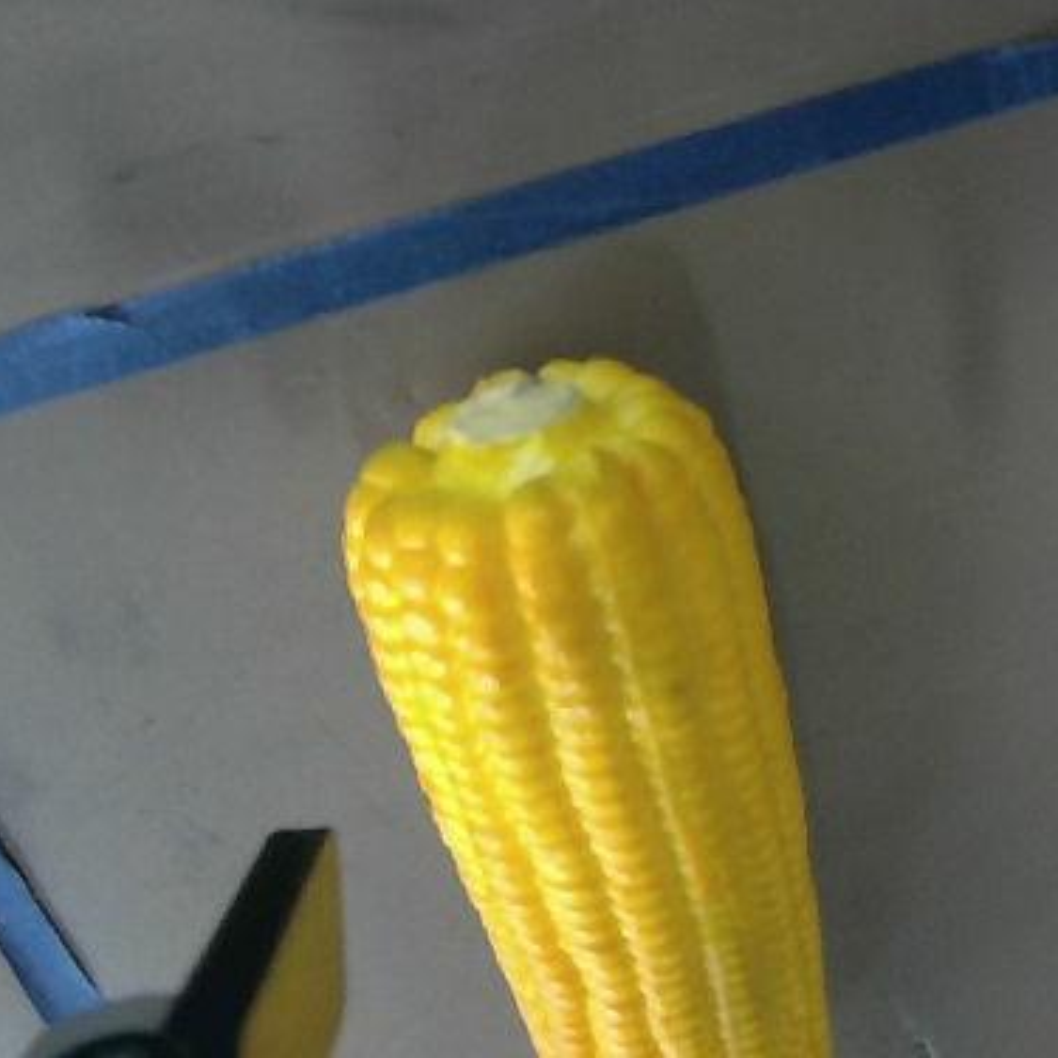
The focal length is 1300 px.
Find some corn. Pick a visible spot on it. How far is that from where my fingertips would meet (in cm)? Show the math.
Where the fingertips would meet: at (726, 853), depth ≈ 16.0 cm
Corn: at (551, 551), depth ≈ 14.8 cm
Forward = object depth - fingertip depth = 14.8 - 16.0 = -1.2 cm
Right of the fingertips ≈ -2.1 cm
Down from the fingertips ≈ -3.9 cm
Total distance = sqrt(forward^2 + right^2 + down^2) = sqrt((-1.2)^2 + (-2.1)^2 + (-3.9)^2) = 4.6 cm
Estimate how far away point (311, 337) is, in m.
0.175
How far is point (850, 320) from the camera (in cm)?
19.1
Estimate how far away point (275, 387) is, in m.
0.177
